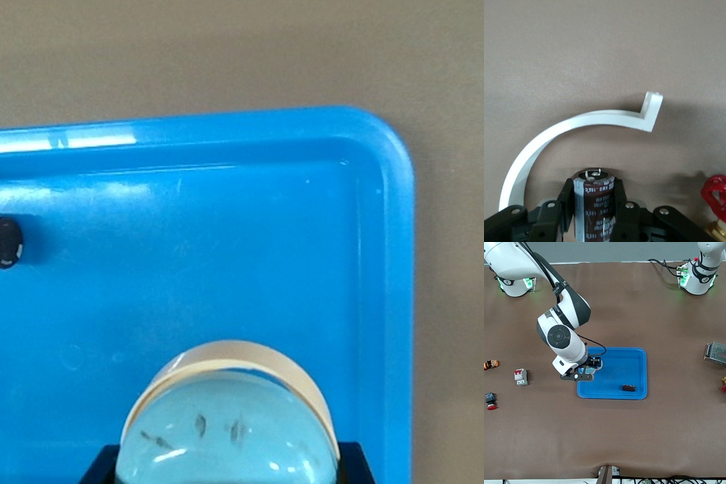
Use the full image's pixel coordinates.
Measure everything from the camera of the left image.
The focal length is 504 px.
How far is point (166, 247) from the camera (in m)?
0.28
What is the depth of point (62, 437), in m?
0.32
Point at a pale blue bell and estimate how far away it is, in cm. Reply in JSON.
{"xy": [228, 480], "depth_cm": 11.2}
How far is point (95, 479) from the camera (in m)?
0.13
